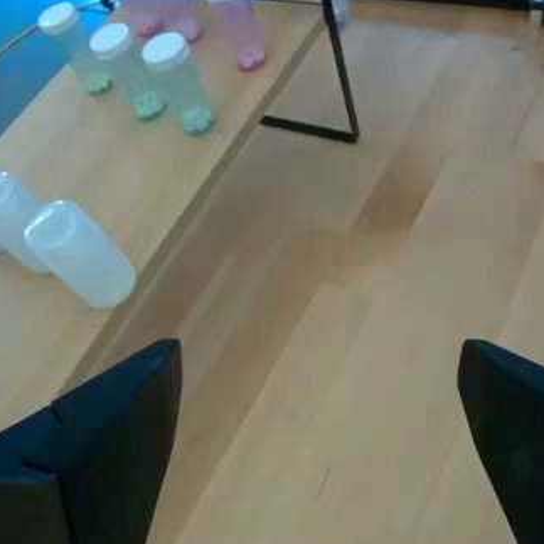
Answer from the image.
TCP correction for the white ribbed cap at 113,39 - Left 108 mm, then up 80 mm
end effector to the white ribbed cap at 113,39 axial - 273 mm
